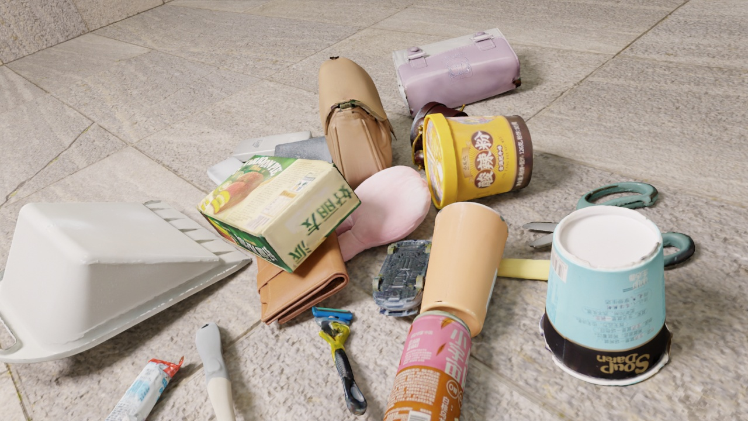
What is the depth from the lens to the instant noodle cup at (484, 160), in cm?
67.1
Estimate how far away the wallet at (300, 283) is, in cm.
61.2
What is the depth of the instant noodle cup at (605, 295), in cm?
44.9
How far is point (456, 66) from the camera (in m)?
0.882
